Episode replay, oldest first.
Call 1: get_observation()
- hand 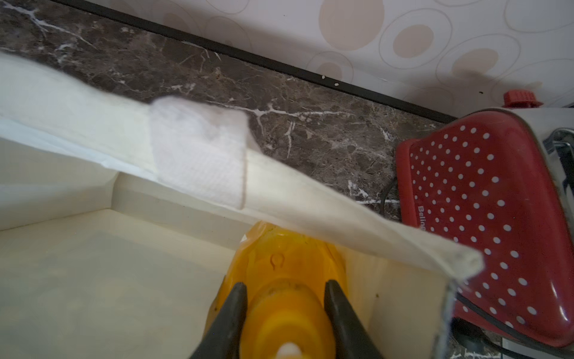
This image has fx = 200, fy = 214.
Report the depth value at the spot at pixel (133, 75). roughly 376 mm
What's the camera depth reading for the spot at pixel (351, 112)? roughly 405 mm
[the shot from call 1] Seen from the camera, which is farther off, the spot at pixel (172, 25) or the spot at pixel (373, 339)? the spot at pixel (172, 25)
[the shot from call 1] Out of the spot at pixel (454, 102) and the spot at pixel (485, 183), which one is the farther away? the spot at pixel (454, 102)
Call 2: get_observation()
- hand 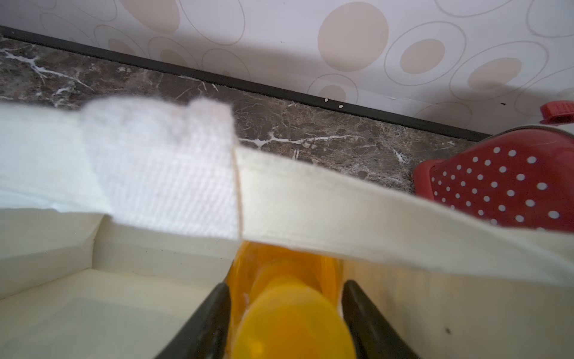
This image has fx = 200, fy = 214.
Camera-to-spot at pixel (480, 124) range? roughly 393 mm
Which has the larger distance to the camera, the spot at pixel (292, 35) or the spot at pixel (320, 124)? the spot at pixel (320, 124)
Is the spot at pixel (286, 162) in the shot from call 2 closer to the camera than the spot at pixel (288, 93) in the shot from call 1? yes
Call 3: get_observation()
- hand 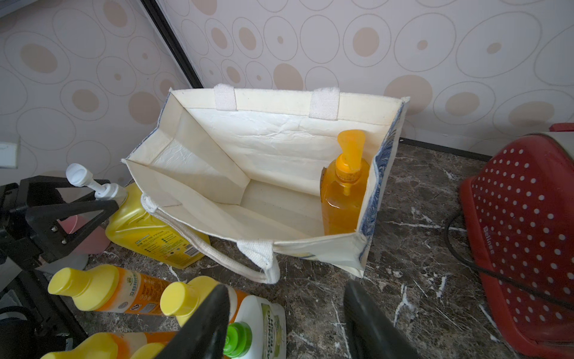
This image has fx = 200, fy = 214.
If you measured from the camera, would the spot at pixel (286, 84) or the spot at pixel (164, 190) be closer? the spot at pixel (164, 190)
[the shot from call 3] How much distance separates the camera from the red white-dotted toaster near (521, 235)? roughly 275 mm
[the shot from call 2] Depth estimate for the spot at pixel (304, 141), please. roughly 365 mm
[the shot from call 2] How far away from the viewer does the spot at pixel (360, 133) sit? roughly 375 mm
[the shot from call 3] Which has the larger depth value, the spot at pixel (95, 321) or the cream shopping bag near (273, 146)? the spot at pixel (95, 321)
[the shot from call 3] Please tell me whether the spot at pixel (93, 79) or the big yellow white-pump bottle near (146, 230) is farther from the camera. the spot at pixel (93, 79)
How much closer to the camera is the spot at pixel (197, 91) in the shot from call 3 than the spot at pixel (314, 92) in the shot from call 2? 86 mm
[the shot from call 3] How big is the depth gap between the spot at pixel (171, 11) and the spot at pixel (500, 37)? roughly 295 mm
